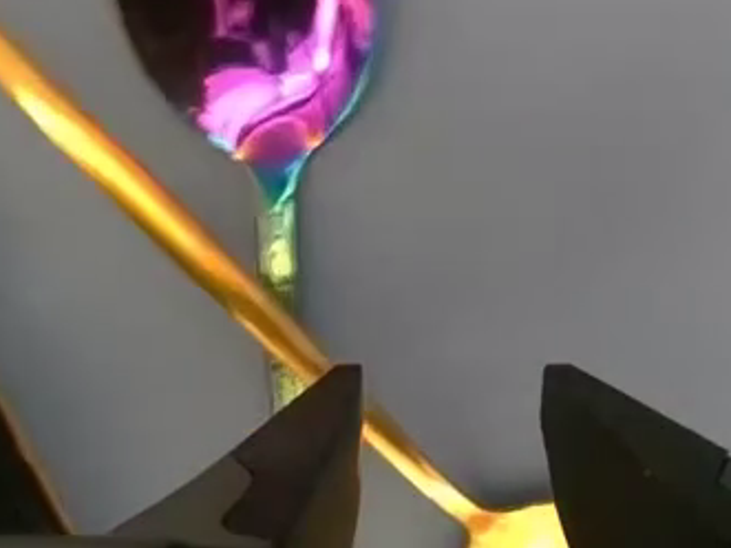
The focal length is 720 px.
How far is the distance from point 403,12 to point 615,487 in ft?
0.271

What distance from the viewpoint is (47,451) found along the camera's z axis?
15.4 cm

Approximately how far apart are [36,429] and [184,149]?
7.0 cm

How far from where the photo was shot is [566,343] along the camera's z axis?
130 mm

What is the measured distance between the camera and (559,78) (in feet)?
0.390

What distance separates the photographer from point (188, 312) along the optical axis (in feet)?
0.462

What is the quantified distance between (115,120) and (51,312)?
0.042 metres

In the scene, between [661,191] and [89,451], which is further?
[89,451]

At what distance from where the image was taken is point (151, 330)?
0.143m

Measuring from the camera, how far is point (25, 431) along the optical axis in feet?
0.506

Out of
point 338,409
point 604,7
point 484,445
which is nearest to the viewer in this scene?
point 338,409

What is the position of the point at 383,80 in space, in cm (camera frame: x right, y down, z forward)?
(0.3, -3.4, 12.4)

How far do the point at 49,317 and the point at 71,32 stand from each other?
0.056m

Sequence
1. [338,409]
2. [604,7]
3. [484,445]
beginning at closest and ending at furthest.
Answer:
[338,409] < [604,7] < [484,445]

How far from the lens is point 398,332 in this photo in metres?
0.135

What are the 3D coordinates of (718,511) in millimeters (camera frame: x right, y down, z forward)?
(31, 21, 62)

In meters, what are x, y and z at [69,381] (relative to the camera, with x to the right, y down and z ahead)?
(-0.061, 0.022, 0.149)

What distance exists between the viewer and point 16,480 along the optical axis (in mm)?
148

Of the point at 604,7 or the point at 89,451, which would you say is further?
the point at 89,451

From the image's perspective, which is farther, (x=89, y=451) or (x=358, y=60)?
(x=89, y=451)

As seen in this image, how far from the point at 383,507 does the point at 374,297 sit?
0.144 feet

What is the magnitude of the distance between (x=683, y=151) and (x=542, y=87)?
0.026 metres

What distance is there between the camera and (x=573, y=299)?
0.127m
